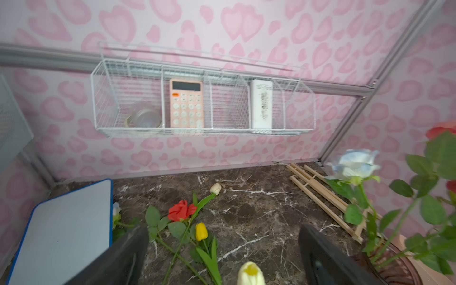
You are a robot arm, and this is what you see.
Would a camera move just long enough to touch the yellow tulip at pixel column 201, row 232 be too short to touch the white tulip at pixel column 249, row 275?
no

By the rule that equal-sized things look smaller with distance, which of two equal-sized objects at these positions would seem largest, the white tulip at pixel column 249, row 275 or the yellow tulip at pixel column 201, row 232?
the white tulip

